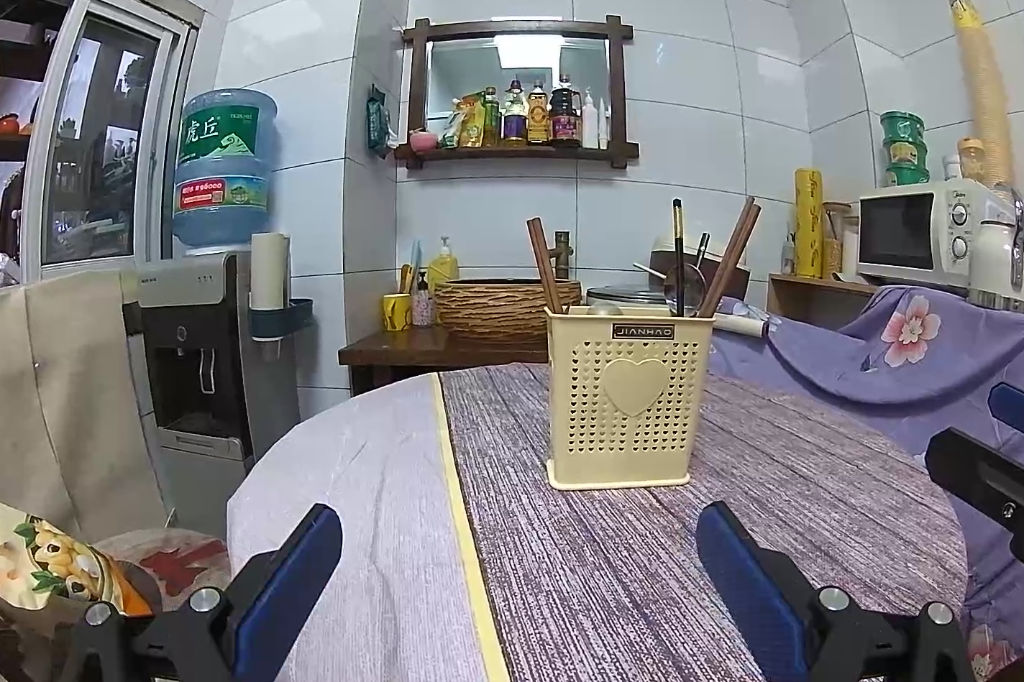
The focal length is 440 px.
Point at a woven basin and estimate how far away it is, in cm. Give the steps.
Pixel: (491, 310)
Opposite edges: (490, 279), (490, 340)
Apparent size = 340 - 279 = 61 px
Physical size ≈ 14.2 cm
Depth = focal length × physical size / apparent size = 440 × 14.2 / 61 = 102.4 cm
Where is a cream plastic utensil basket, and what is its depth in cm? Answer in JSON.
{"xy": [627, 375], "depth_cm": 35.3}
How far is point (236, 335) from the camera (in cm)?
81.1
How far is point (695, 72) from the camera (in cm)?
117.6
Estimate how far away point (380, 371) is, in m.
1.03
